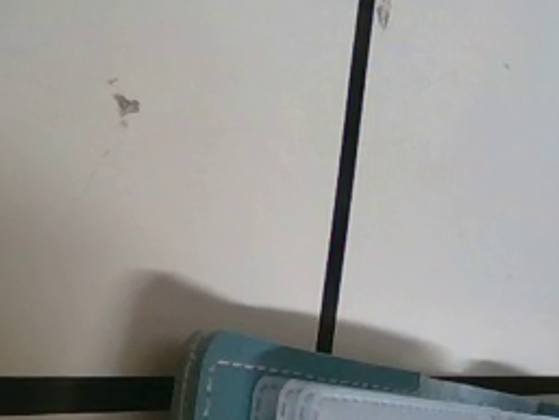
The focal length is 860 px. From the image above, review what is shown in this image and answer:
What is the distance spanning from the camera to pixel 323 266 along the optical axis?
0.122 metres

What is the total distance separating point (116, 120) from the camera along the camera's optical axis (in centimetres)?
9.3

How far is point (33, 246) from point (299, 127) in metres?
0.045

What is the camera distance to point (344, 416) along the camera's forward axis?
0.111 m

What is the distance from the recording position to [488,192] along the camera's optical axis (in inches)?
6.30

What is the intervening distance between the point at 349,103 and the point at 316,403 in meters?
0.044

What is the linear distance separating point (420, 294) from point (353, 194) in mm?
26

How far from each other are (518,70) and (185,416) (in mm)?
103

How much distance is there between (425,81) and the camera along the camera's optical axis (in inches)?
5.57

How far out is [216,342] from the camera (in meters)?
0.094

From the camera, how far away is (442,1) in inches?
5.68

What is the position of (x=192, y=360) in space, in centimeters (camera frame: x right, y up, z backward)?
(-1.0, -1.7, -9.4)

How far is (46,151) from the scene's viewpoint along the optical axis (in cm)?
8.6

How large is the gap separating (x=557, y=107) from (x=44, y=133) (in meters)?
0.124

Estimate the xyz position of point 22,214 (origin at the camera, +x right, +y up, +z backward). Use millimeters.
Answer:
(-25, 0, -83)

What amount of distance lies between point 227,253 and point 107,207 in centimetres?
2.0

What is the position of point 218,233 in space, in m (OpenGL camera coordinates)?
(-0.008, -0.003, -0.106)

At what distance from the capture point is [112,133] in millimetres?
92
